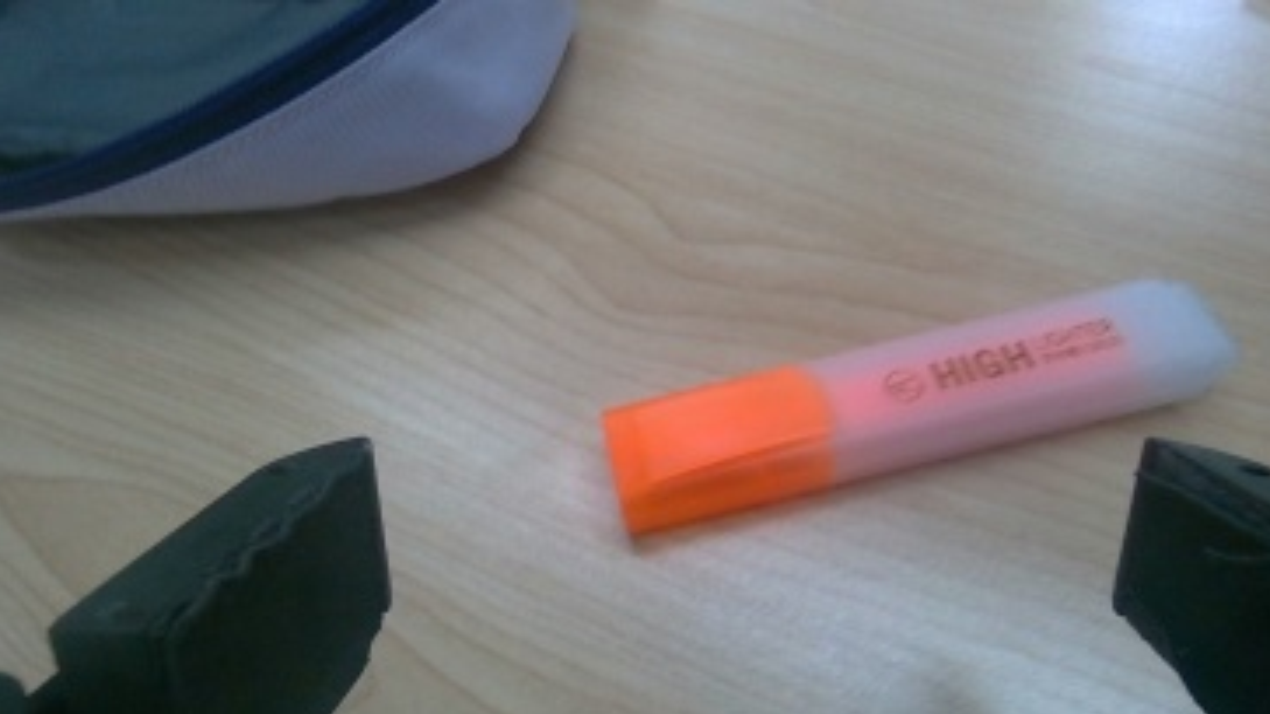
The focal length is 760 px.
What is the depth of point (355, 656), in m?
0.079
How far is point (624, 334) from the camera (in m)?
0.170
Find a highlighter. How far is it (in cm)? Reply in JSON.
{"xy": [918, 421], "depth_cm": 14.0}
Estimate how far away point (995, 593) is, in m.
0.135
